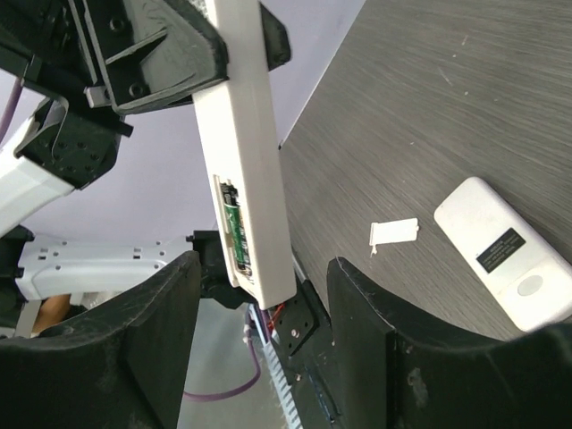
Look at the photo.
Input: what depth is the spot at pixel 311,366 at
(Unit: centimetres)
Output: 46.4 centimetres
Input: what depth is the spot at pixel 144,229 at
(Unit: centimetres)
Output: 81.2 centimetres
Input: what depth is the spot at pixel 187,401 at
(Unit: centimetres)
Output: 71.2 centimetres
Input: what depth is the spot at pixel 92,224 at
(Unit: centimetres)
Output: 76.9 centimetres
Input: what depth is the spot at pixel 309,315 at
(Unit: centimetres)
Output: 48.2 centimetres
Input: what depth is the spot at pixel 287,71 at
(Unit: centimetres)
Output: 69.8 centimetres
